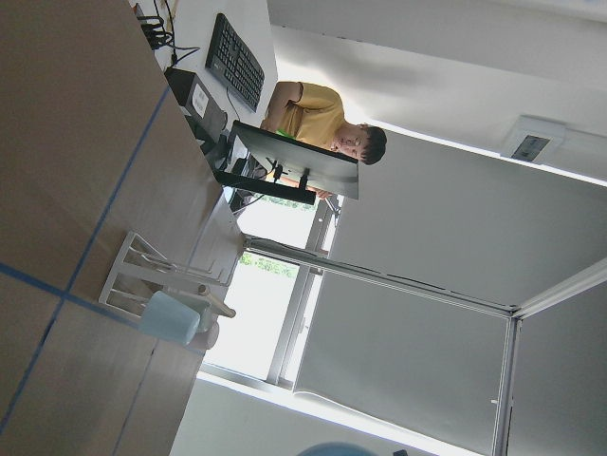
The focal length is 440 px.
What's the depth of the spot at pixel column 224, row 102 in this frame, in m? 1.31
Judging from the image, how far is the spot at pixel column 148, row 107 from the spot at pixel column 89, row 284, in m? 0.31
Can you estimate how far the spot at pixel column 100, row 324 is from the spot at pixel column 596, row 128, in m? 2.52
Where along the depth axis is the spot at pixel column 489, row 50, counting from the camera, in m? 2.13
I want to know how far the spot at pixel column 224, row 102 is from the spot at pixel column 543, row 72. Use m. 1.61
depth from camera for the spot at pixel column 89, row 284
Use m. 0.71
